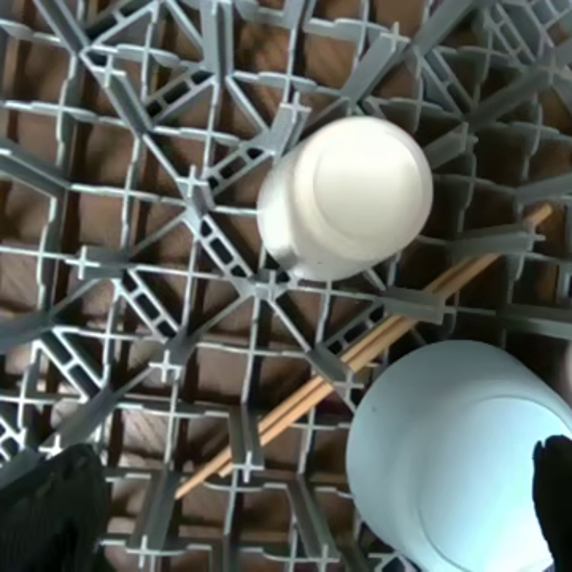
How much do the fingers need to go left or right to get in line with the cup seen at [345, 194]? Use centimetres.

Close to 1.4 centimetres right.

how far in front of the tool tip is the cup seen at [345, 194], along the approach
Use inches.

5.0 inches in the pointing direction.

